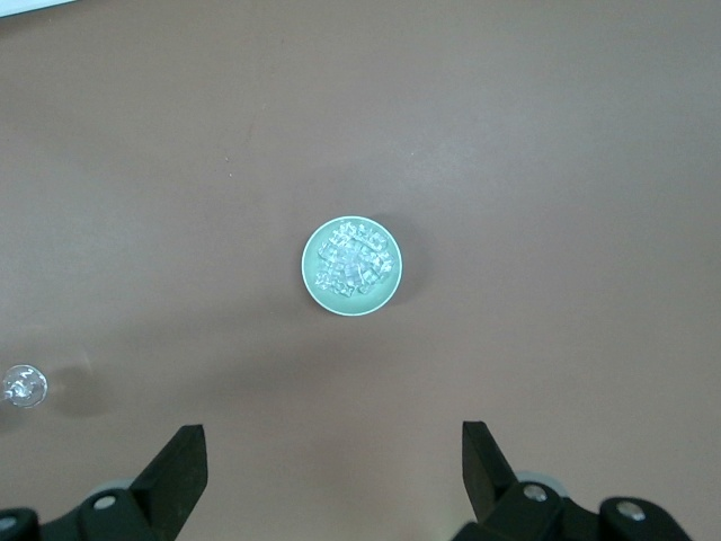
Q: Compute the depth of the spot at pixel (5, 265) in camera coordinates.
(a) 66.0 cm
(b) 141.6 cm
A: (a)
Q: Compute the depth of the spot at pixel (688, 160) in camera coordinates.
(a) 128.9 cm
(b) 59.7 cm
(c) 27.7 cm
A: (b)
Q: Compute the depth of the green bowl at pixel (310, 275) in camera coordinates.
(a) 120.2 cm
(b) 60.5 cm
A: (b)
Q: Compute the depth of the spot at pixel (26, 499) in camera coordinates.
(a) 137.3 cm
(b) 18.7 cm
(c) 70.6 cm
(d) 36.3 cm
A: (c)
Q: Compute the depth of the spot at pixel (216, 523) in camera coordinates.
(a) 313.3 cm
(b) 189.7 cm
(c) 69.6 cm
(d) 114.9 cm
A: (c)
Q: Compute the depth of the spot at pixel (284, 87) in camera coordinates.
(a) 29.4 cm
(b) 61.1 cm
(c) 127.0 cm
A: (b)
